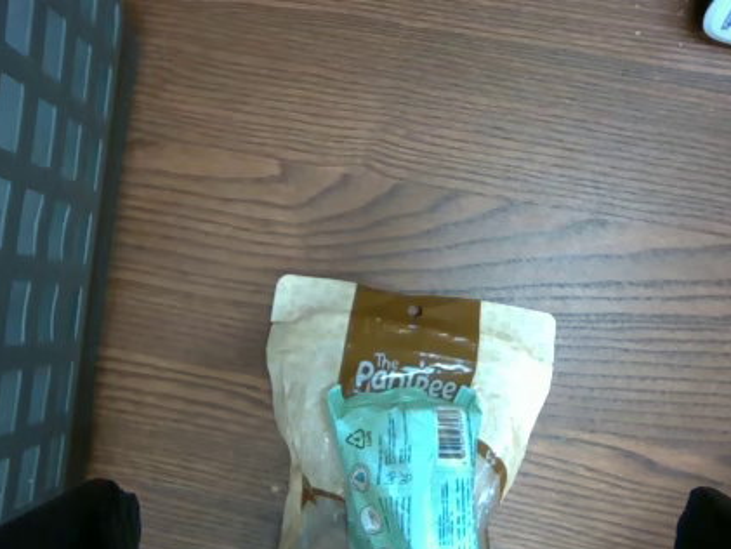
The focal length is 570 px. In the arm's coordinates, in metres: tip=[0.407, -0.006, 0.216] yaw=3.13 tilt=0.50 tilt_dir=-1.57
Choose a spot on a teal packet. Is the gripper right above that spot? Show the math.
Teal packet: pixel (408, 433)
Going straight down, the gripper lands at: (401, 398)
Offset right in the picture ≈ 0.003 m
Offset up in the picture ≈ -0.016 m
Picture right, in the arm's axes = (cos(yaw), sin(yaw)) = (cos(3.13), sin(3.13)) = (-1.000, 0.012)
Picture up, in the arm's axes = (-sin(yaw), cos(yaw)) = (-0.012, -1.000)
Move = offset right × picture right + offset up × picture up = 0.003 × (-1.000, 0.012) + (-0.016) × (-0.012, -1.000) = (-0.003, 0.016) m
Goal = tip + move = (0.407, -0.006) + (-0.003, 0.016) = (0.404, 0.010) m
Length of the move = √((-0.003)² + 0.016²) = 0.016 m
Lined up (within 0.02 m)? 0.016 < 0.02, so yes
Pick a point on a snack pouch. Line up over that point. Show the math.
Snack pouch: pixel (417, 355)
Going straight down, the gripper lands at: (401, 398)
Offset right in the picture ≈ 0.008 m
Offset up in the picture ≈ 0.020 m
Picture right, in the arm's axes = (cos(yaw), sin(yaw)) = (cos(3.13), sin(3.13)) = (-1.000, 0.012)
Picture up, in the arm's axes = (-sin(yaw), cos(yaw)) = (-0.012, -1.000)
Move = offset right × picture right + offset up × picture up = 0.008 × (-1.000, 0.012) + 0.020 × (-0.012, -1.000) = (-0.008, -0.020) m
Goal = tip + move = (0.407, -0.006) + (-0.008, -0.020) = (0.399, -0.026) m
Length of the move = √((-0.008)² + (-0.020)²) = 0.022 m
Lined up before moving (within 0.02 m)? 0.022 ≥ 0.02, so no
